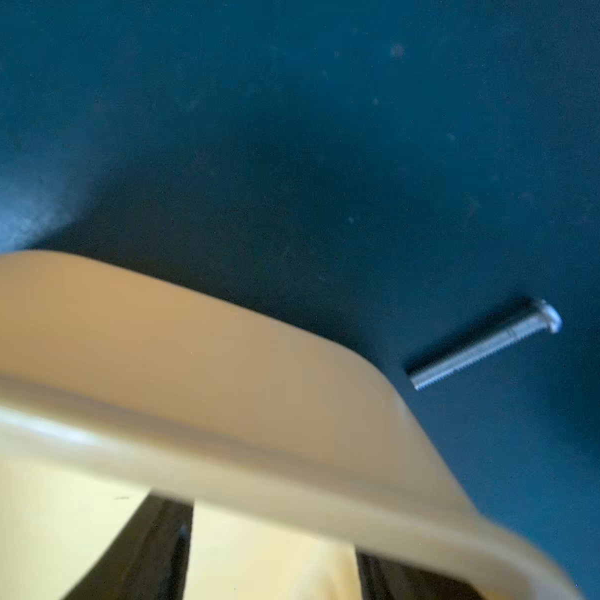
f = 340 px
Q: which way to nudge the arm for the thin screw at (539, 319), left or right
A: Right.
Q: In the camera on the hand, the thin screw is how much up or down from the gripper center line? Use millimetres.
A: 38 mm up.
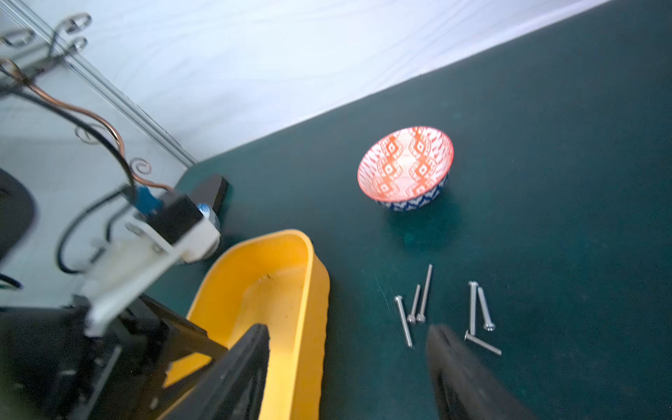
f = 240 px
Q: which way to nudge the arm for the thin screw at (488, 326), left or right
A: Right.
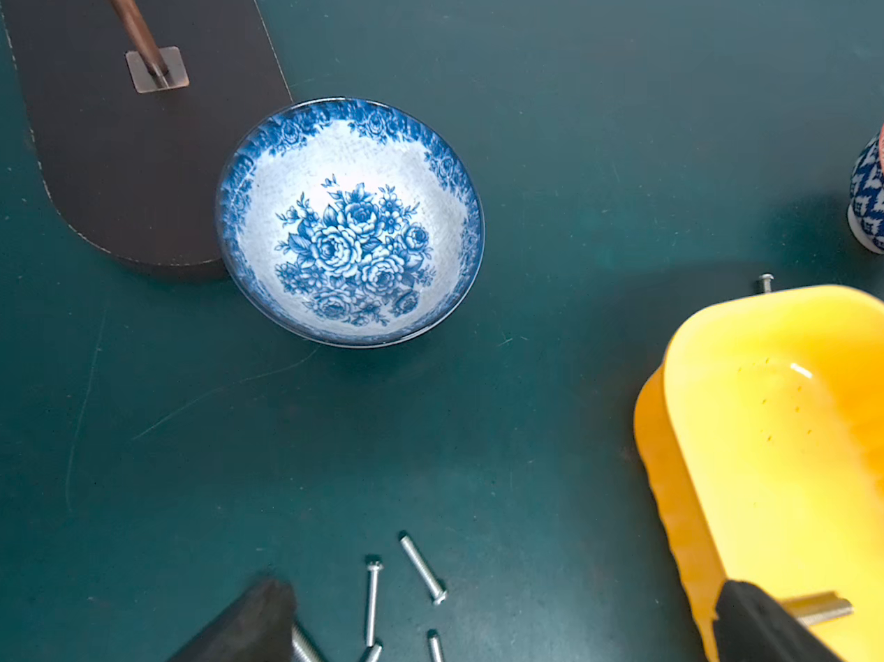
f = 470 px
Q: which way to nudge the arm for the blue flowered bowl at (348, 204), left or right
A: Left.
